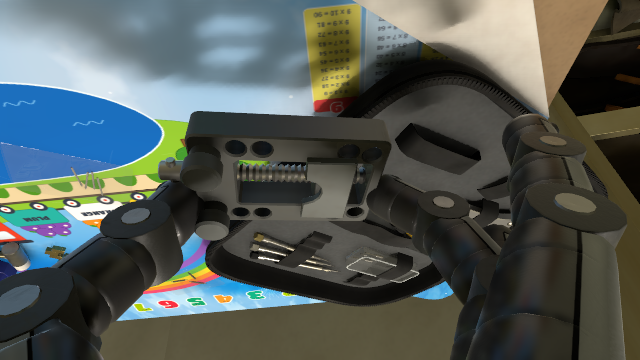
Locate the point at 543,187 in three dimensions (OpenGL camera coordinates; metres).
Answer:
(0.048, -0.002, -0.078)

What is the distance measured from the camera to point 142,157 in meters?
0.21

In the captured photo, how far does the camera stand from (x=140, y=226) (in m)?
0.10

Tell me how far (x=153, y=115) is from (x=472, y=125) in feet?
0.55

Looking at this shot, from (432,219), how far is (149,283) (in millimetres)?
85

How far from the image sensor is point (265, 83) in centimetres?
17.3

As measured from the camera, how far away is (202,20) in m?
0.15

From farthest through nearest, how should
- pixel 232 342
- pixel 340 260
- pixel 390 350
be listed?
pixel 232 342, pixel 390 350, pixel 340 260

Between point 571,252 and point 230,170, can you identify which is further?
point 230,170

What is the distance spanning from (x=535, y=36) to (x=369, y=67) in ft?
0.24

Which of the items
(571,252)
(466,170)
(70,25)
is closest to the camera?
(571,252)

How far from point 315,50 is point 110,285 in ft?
0.39

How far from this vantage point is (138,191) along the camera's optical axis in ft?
0.76

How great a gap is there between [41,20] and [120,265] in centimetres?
11.3

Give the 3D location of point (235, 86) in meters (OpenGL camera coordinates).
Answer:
(-0.040, 0.044, -0.173)

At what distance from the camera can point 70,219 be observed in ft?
0.82

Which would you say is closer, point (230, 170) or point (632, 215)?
point (230, 170)

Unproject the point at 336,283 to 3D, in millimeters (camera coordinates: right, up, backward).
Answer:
(16, -102, -361)

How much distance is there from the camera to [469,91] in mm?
178

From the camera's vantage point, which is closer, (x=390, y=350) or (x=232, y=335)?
(x=390, y=350)

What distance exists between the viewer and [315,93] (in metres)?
0.18

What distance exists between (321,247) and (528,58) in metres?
0.19

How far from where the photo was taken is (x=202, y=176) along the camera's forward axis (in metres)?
0.10
